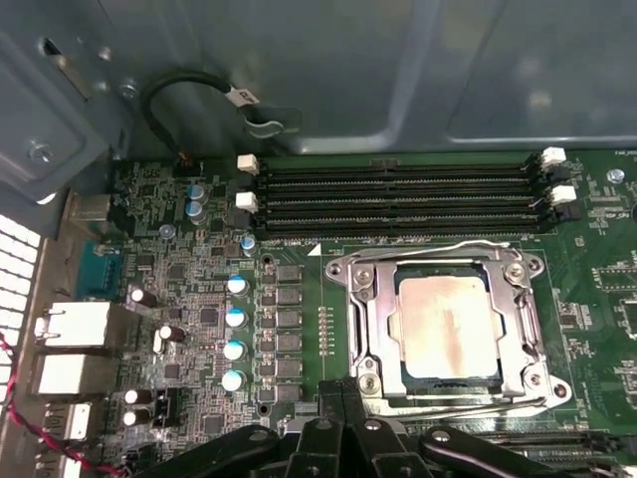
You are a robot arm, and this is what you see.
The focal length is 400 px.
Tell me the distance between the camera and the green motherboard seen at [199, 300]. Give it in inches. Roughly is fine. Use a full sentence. The distance between the lens and the green motherboard seen at [199, 300] is 7 inches.
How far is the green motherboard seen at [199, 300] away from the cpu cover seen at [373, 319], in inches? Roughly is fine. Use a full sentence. The real-world distance between the green motherboard seen at [199, 300] and the cpu cover seen at [373, 319] is approximately 3 inches.
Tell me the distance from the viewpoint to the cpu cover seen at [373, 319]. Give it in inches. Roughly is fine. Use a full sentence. The cpu cover seen at [373, 319] appears at a camera distance of 7 inches.
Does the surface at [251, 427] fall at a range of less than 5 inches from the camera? yes
